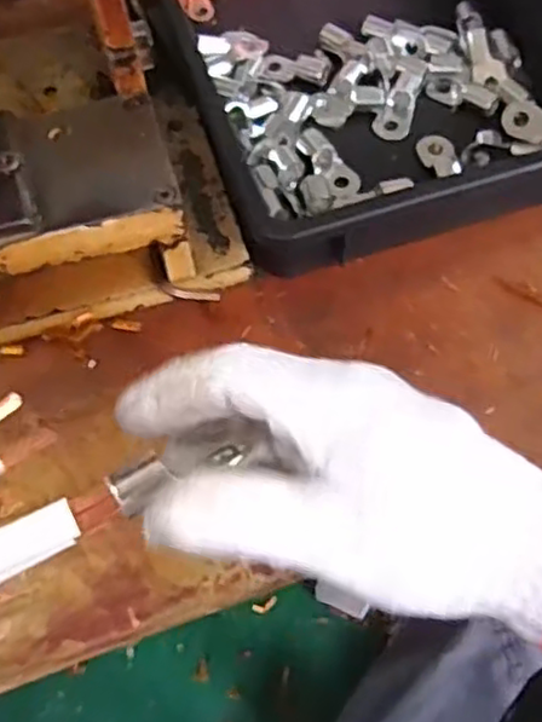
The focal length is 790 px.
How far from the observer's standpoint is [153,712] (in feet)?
3.42

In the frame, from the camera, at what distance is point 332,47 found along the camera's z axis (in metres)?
0.55

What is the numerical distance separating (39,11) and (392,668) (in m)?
0.57

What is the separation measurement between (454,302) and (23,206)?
9.70 inches

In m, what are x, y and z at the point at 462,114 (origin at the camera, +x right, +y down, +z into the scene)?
(0.129, -0.167, 0.529)

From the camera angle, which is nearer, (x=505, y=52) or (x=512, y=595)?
(x=512, y=595)

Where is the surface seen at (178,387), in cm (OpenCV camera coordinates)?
(-3.3, 0.9, 28.1)

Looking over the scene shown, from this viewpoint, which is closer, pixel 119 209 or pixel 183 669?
pixel 119 209

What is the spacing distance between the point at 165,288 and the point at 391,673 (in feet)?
1.07

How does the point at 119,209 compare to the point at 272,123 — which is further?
the point at 272,123

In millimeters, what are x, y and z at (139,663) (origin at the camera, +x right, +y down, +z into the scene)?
(-176, 404, 1067)

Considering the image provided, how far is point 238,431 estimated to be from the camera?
0.995 ft

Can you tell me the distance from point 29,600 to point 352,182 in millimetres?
310

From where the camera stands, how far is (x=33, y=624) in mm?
382

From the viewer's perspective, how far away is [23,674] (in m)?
0.38

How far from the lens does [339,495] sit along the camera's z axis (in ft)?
0.81

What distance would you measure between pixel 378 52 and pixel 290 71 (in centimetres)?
6.2

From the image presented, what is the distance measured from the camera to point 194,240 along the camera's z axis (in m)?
0.47

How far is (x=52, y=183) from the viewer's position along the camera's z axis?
0.40 m

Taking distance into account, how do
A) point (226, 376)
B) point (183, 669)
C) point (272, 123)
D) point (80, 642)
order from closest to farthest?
point (226, 376) → point (80, 642) → point (272, 123) → point (183, 669)

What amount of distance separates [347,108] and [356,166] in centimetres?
5.1

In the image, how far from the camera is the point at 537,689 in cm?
30.2

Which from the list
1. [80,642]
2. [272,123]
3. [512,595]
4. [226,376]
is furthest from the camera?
[272,123]
